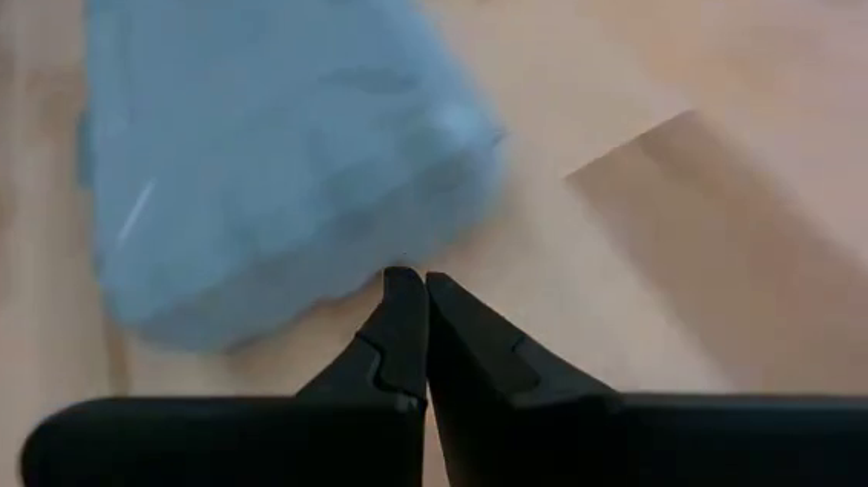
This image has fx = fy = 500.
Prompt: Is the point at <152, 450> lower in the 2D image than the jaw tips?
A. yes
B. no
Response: A.

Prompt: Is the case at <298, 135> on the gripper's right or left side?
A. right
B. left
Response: B.

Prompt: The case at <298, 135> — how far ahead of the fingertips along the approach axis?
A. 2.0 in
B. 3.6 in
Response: A.

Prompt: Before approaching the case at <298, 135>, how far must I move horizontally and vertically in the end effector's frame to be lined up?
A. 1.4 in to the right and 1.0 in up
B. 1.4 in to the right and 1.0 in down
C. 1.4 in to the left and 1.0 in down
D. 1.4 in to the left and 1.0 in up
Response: D.

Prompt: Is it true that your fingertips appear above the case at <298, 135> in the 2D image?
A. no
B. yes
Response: A.

